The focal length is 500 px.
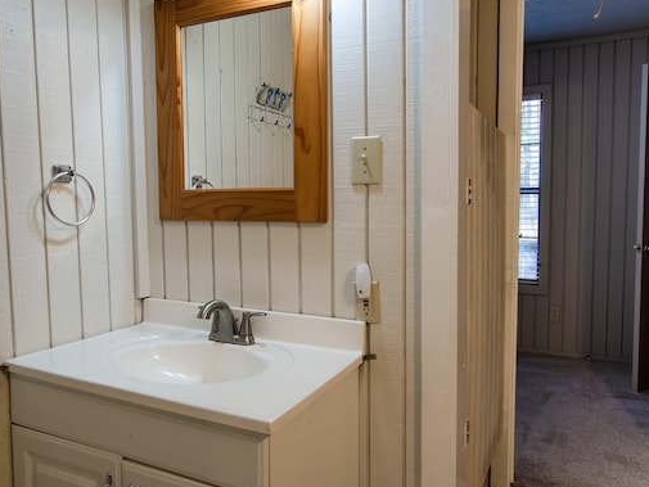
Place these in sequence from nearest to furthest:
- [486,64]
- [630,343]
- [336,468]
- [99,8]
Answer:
1. [336,468]
2. [99,8]
3. [486,64]
4. [630,343]

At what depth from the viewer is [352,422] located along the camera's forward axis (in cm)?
139

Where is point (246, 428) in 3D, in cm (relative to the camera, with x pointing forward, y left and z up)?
(99, 15, -36)

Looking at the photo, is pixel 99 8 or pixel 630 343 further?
pixel 630 343

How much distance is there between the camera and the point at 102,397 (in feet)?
3.95

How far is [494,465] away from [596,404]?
1.23 m

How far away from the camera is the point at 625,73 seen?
11.8 ft

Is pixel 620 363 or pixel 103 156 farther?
pixel 620 363

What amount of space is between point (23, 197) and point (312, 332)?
0.88m

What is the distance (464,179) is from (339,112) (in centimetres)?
39

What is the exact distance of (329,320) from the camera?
1.44 m

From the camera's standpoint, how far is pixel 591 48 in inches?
144

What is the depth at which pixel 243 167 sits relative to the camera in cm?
155

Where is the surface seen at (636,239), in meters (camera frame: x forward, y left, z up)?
(3.40, -2.10, 0.03)

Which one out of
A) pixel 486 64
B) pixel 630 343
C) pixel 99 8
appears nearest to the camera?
pixel 99 8

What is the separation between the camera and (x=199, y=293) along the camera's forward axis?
1670 millimetres

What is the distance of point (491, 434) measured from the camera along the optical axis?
1935 millimetres

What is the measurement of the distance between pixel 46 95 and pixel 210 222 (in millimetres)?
582

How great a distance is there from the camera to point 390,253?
1.38 meters

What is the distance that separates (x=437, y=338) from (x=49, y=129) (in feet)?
4.04

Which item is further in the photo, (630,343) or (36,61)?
(630,343)

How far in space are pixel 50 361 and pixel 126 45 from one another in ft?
3.29

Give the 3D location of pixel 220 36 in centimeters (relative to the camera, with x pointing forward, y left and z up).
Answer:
(156, 32, 65)
